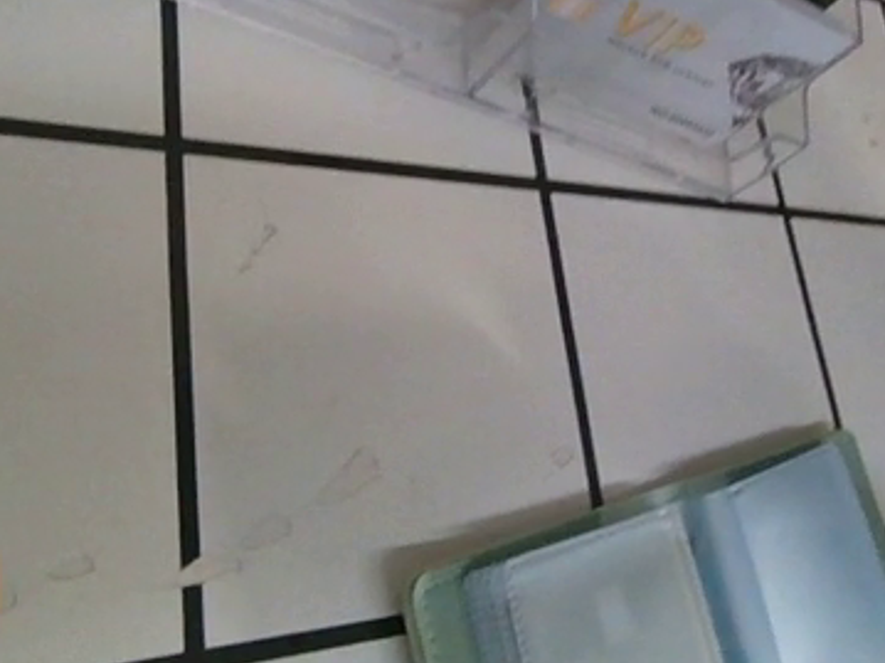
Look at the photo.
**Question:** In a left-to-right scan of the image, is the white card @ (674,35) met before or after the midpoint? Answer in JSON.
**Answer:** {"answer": "after"}

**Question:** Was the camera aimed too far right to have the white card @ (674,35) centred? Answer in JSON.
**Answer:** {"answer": "no"}

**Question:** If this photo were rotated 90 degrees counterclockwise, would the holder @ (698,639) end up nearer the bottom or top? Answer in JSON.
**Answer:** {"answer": "top"}

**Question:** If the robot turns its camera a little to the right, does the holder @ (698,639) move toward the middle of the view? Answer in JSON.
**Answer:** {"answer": "yes"}

